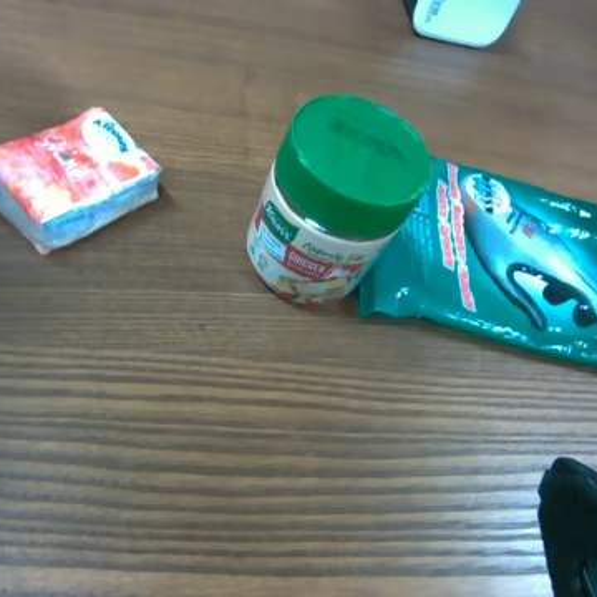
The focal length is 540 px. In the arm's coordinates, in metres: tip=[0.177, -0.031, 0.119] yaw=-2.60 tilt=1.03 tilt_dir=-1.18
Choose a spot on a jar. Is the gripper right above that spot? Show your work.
Jar: at (344, 189)
Where the gripper would land: (177, 564)
Error right in the picture ≈ 0.046 m
Error up in the picture ≈ 0.130 m
Picture right, in the arm's axes = (cos(yaw), sin(yaw)) = (cos(-2.60), sin(-2.60)) = (-0.857, -0.516)
Picture up, in the arm's axes = (-sin(yaw), cos(yaw)) = (0.516, -0.857)
Move = error right · picture right + error up · picture up = 0.046 · (-0.857, -0.516) + 0.130 · (0.516, -0.857) = (0.028, -0.135) m
Goal = tip + move = (0.177, -0.031) + (0.028, -0.135) = (0.205, -0.166) m
Distance to move = √(0.028² + (-0.135)²) = 0.138 m
Lined up (within 0.02 m)? 0.138 ≥ 0.02, so no
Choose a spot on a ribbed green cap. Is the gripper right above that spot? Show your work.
Ribbed green cap: at (352, 158)
Where the gripper would land: (177, 564)
Error right in the picture ≈ 0.051 m
Error up in the picture ≈ 0.148 m
Picture right, in the arm's axes = (cos(yaw), sin(yaw)) = (cos(-2.60), sin(-2.60)) = (-0.857, -0.516)
Picture up, in the arm's axes = (-sin(yaw), cos(yaw)) = (0.516, -0.857)
Move = error right · picture right + error up · picture up = 0.051 · (-0.857, -0.516) + 0.148 · (0.516, -0.857) = (0.033, -0.153) m
Goal = tip + move = (0.177, -0.031) + (0.033, -0.153) = (0.210, -0.184) m
Distance to move = √(0.033² + (-0.153)²) = 0.157 m
Lined up (within 0.02 m)? 0.157 ≥ 0.02, so no
